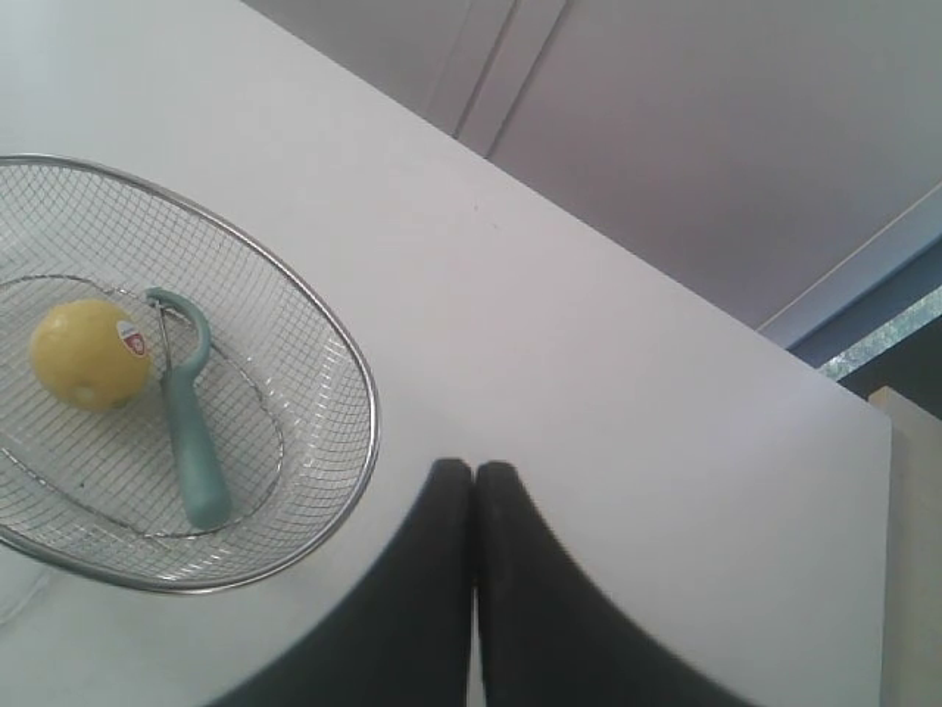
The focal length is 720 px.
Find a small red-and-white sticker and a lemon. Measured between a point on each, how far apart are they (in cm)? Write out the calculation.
Small red-and-white sticker: pixel (133, 338), depth ≈ 42.3 cm
Lemon: pixel (90, 357), depth ≈ 40.2 cm
Difference across the image ≈ 1.7 cm
Depth difference = 42.3 - 40.2 = 2.1 cm
Total distance = sqrt(difference across the image^2 + depth difference^2) = sqrt(1.7^2 + 2.1^2) = 2.7 cm
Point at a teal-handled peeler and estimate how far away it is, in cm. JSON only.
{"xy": [208, 501], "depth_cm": 41.6}
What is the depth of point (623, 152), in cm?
112.3
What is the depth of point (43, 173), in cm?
44.7
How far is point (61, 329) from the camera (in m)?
0.402
